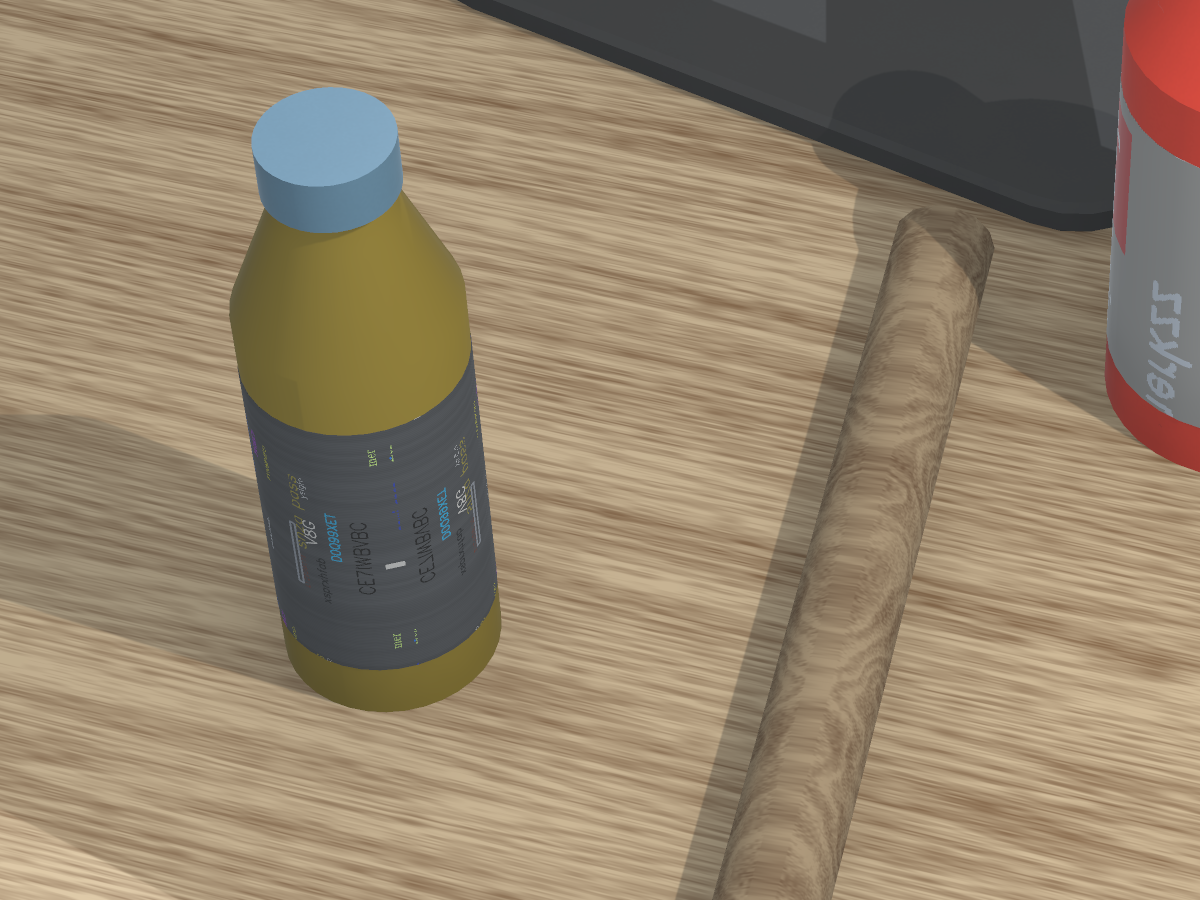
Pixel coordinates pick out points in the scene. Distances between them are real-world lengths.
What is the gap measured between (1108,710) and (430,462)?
16.6 cm

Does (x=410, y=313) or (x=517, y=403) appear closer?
(x=410, y=313)

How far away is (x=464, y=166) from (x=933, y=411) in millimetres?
163

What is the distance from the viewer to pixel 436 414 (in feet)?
2.79

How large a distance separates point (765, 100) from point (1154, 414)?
0.15 meters

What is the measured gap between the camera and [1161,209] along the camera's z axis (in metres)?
0.90

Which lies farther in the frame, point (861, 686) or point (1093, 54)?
point (1093, 54)

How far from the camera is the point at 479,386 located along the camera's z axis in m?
0.98

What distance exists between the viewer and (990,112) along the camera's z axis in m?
1.02

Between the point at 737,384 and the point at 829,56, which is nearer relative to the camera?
the point at 737,384

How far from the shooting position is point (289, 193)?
0.81m

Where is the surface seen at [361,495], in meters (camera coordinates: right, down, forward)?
(-0.051, 0.010, 0.859)

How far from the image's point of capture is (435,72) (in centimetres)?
106.2

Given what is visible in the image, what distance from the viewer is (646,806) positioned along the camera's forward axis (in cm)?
89.0

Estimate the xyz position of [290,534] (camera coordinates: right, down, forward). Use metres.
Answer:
(-0.068, 0.019, 0.878)

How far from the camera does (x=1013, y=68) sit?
1036mm

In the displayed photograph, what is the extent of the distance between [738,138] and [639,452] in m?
0.11
